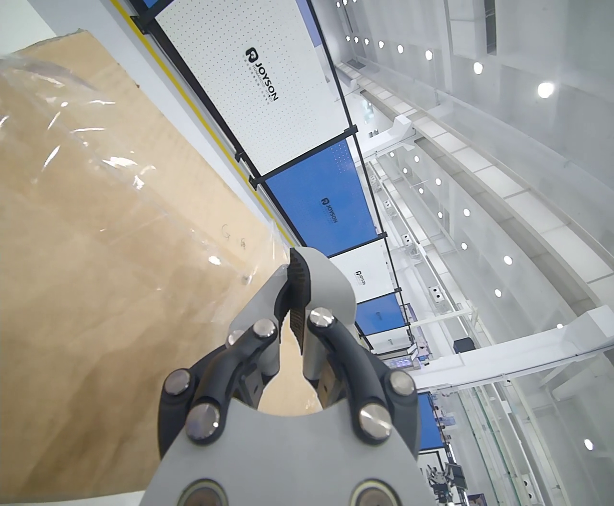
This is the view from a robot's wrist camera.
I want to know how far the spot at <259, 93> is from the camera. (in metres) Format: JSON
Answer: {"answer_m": 1.963}
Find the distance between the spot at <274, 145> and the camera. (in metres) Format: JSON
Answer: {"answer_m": 2.305}
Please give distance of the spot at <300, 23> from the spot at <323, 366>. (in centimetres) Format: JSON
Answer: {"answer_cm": 234.6}
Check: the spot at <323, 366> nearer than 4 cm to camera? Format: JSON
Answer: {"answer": false}
